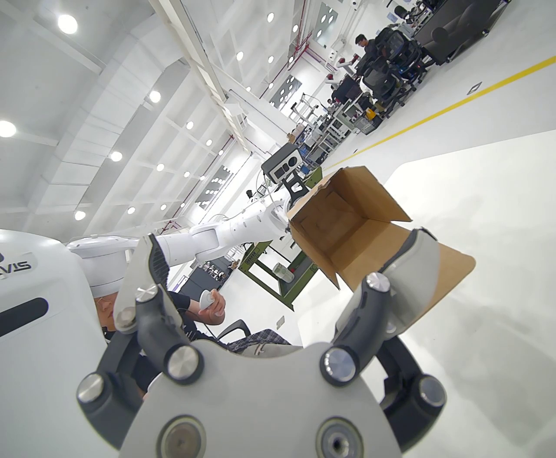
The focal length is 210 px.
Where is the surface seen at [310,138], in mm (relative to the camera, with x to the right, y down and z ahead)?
(1230, -2463, 5882)

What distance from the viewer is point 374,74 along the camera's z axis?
3.564m

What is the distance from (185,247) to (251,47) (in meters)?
6.492

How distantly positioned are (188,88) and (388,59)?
13.583 ft

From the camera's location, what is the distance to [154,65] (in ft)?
11.113

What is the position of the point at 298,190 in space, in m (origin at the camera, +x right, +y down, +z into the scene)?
(0.061, -0.067, 0.415)

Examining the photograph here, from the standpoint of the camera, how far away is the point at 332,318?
1.611 feet

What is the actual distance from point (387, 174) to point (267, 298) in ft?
7.437

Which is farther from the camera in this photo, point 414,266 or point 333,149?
point 333,149

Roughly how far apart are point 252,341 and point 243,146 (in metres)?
6.378

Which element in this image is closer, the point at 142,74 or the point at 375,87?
the point at 142,74

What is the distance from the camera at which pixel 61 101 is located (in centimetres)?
295.1

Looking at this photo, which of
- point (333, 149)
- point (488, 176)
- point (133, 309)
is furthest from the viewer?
point (333, 149)

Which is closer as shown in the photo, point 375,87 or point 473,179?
point 473,179

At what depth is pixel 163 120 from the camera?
4.498 meters

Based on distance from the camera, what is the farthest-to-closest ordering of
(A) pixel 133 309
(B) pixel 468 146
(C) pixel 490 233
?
(B) pixel 468 146 > (C) pixel 490 233 > (A) pixel 133 309

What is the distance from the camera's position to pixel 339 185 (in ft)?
0.851

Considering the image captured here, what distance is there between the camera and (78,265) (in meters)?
0.335

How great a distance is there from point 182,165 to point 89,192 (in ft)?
7.746

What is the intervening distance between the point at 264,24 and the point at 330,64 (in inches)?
90.59

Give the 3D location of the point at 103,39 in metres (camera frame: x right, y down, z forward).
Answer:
(-2.408, -2.733, 2.788)

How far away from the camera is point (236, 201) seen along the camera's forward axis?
6615 millimetres

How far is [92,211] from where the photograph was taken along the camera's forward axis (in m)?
4.486
